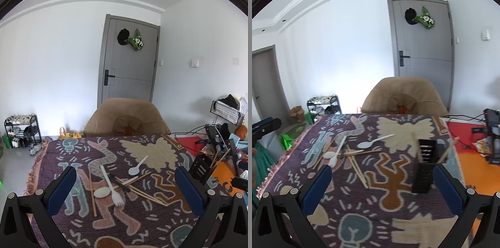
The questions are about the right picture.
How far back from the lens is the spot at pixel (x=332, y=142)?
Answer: I'd say 48.2 cm.
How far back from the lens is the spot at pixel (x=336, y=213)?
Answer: I'd say 22.6 cm.
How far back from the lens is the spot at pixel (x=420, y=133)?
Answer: I'd say 46.4 cm.
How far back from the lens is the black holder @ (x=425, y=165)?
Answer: I'd say 19.7 cm.
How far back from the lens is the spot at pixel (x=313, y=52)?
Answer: I'd say 167.7 cm.
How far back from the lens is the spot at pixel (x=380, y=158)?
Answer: I'd say 38.1 cm.
